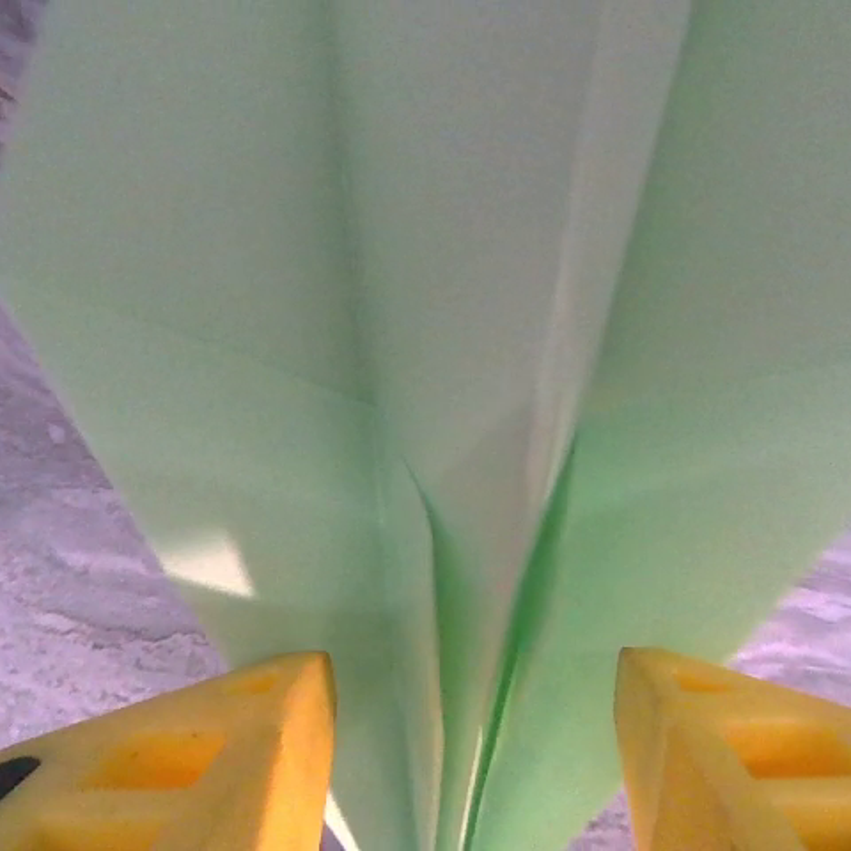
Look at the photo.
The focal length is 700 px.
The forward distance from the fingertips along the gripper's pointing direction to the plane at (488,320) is 0.030 m.
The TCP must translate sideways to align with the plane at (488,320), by 0.002 m to the right.
